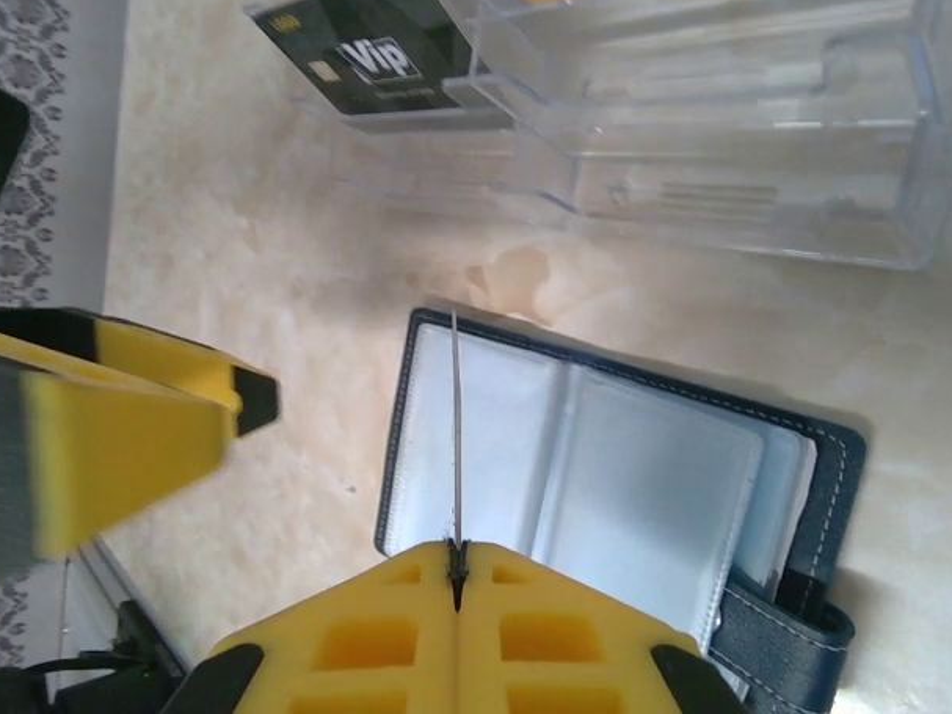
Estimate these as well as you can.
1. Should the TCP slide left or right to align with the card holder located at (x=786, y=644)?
right
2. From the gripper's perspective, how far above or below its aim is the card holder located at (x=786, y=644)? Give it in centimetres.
down by 4.7 cm
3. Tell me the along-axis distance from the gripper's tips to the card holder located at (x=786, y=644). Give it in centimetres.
2.4 cm
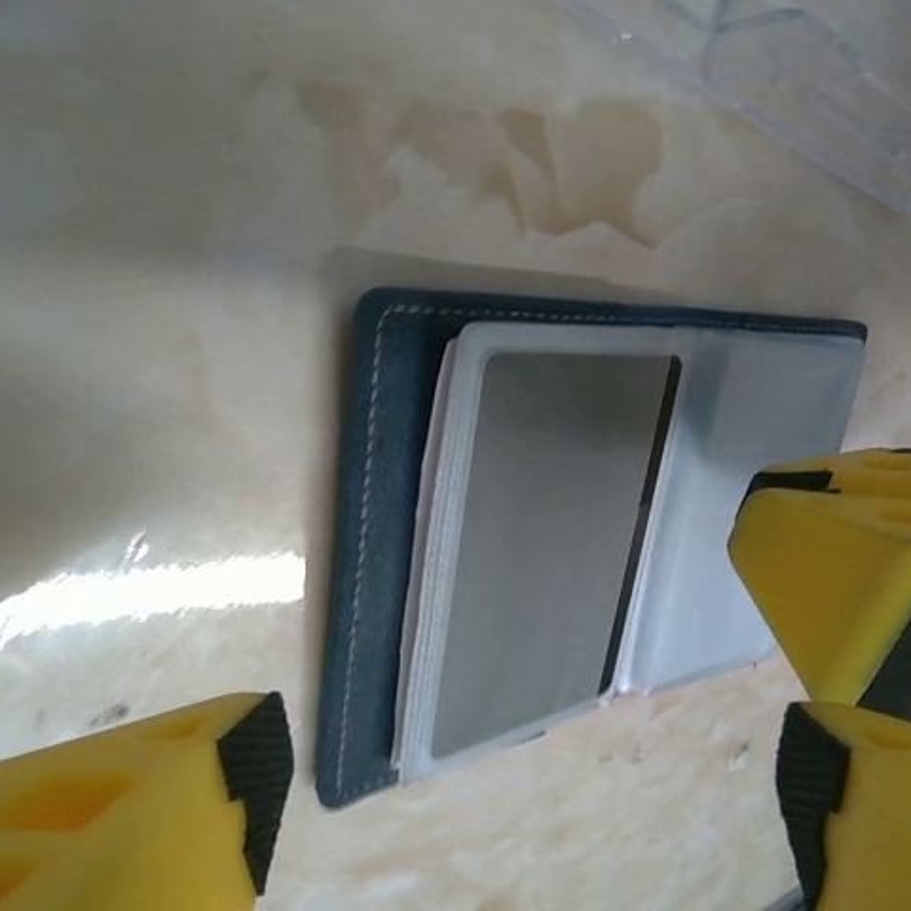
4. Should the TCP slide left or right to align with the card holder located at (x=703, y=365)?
right
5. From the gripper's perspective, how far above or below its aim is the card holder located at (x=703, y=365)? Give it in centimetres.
up by 1.8 cm
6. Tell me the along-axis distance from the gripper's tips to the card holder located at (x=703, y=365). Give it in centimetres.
8.9 cm
